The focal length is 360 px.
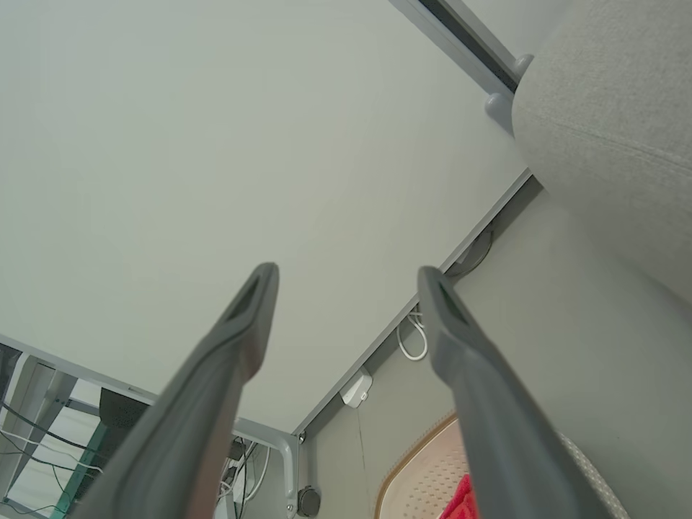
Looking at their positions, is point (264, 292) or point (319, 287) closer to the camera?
point (264, 292)

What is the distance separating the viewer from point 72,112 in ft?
1.839

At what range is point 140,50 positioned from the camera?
0.532 metres

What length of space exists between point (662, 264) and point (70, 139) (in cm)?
80.4

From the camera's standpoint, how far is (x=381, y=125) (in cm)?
62.8

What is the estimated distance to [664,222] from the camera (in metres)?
0.221

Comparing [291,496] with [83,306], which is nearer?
[83,306]

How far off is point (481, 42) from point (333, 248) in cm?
45.6

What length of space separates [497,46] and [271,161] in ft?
1.450

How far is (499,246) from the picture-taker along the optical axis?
77.6 cm

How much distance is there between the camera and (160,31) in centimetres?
52.5

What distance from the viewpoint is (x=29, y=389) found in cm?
87.0

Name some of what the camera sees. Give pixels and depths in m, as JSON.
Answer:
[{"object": "seat", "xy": [670, 108], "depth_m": 0.201}]

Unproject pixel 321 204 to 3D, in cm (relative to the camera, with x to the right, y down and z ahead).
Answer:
(-4.7, -10.7, 68.2)

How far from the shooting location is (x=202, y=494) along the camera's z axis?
58mm

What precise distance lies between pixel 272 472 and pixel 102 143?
1054 mm

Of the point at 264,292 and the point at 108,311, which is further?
the point at 108,311

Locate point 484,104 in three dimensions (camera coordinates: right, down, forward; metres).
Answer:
(0.252, -0.284, 0.634)
